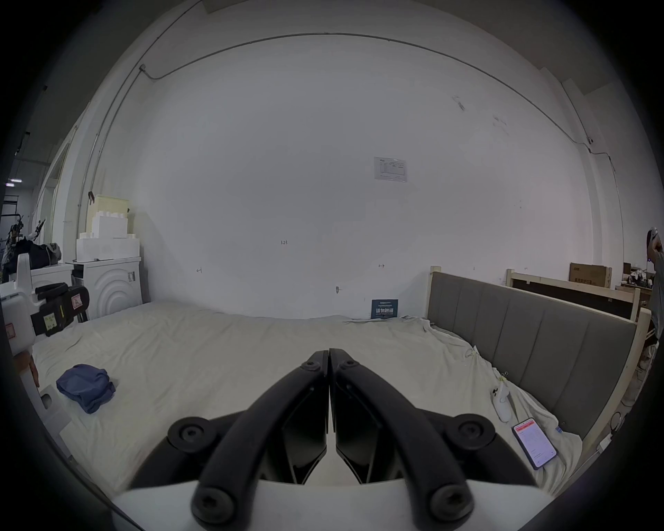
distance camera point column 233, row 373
53.1 cm
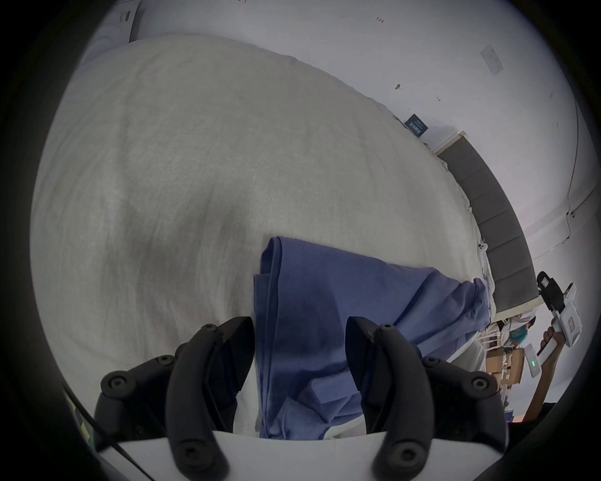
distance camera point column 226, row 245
11.6 cm
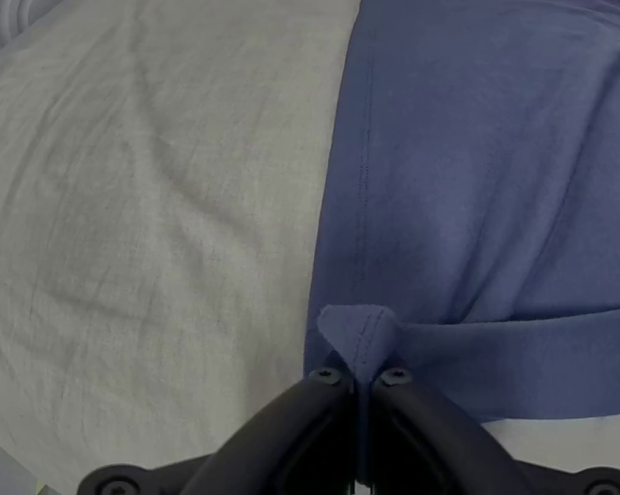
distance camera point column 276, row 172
17.0 cm
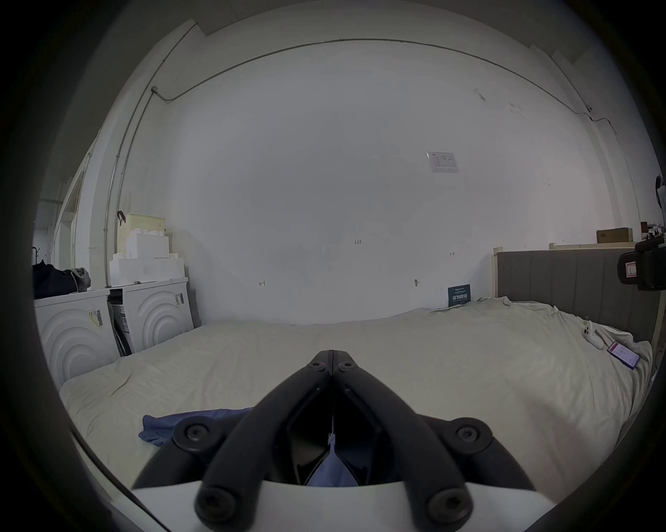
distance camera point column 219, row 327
107.3 cm
